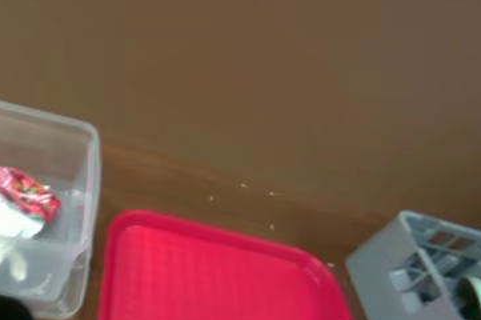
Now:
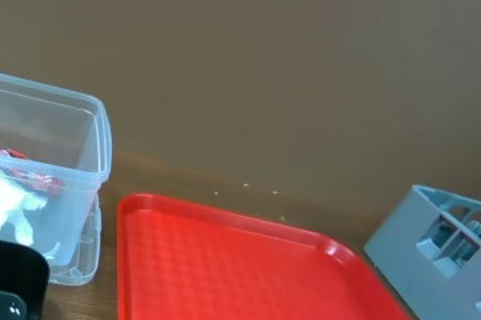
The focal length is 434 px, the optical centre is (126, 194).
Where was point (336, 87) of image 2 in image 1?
[343, 101]
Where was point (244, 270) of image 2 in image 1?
[221, 294]
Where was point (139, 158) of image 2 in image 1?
[139, 158]
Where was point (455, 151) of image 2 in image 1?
[458, 165]
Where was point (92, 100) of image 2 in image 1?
[88, 128]
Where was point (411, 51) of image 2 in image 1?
[426, 70]
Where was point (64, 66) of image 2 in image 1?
[68, 71]
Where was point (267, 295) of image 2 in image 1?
out of view
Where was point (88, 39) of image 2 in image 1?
[92, 47]
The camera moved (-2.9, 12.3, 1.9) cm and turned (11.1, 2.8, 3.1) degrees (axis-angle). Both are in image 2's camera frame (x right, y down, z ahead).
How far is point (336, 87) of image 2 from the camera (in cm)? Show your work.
In image 1: (343, 101)
Lens distortion: small
Without the rotation = (343, 101) rotated by (-11.1, -2.8, -3.1) degrees = (309, 177)
Parallax in y = 177 - 87 = 90 px
Pixels from centre = 177 - 194 = -17 px
Depth = (focal length × move down - pixels from centre × move ahead) / parallax = (434 × 12.3 - (-17) × 1.9) / 90 = (5338.2 - (-32.3)) / 90 = 5370.5 / 90 = 59.7 cm
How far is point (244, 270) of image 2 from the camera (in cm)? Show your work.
In image 1: (221, 294)
Lens distortion: small
Without the rotation = (221, 294) rotated by (-11.1, -2.8, -3.1) degrees = (212, 381)
Parallax in y = 381 - 270 = 111 px
Pixels from centre = 381 - 194 = 187 px
Depth = (focal length × move down - pixels from centre × move ahead) / parallax = (434 × 12.3 - 187 × 1.9) / 111 = (5338.2 - 355.3) / 111 = 4982.9 / 111 = 44.9 cm
